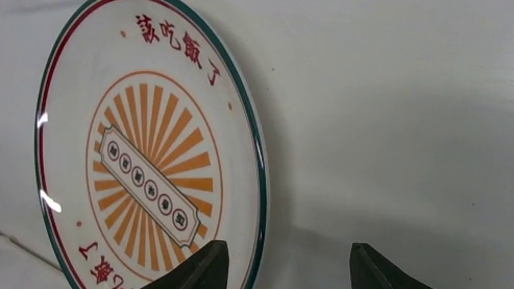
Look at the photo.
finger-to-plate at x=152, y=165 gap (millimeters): 118
